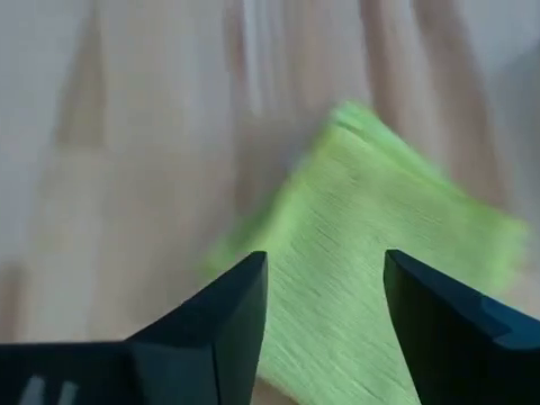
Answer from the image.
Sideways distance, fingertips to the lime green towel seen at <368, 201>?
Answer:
Right: 3.6 centimetres
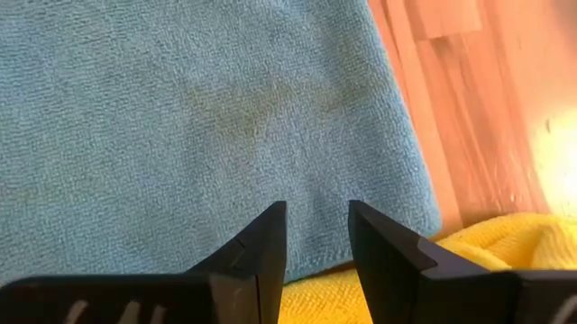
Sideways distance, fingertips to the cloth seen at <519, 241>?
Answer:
Right: 9.6 centimetres
